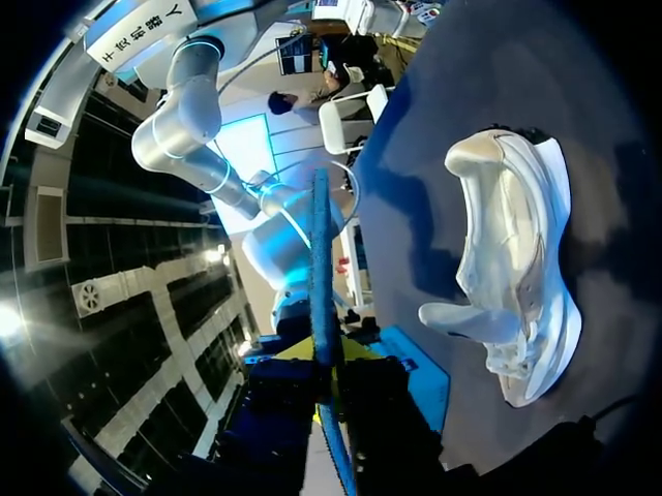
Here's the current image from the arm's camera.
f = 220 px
- nearer the camera, pixel (488,376) or pixel (396,191): pixel (488,376)
- distance from camera to pixel (335,192): 2.13 m
- pixel (488,376) ↔ pixel (335,192) distance: 2.06 m
- range to pixel (174,360): 3.35 m
- distance pixel (396,191) to pixel (177,205): 5.89 m
- camera range to pixel (209,365): 4.44 m
- depth of pixel (177,205): 4.59 m
- pixel (191,250) z distance from camera: 4.96 m
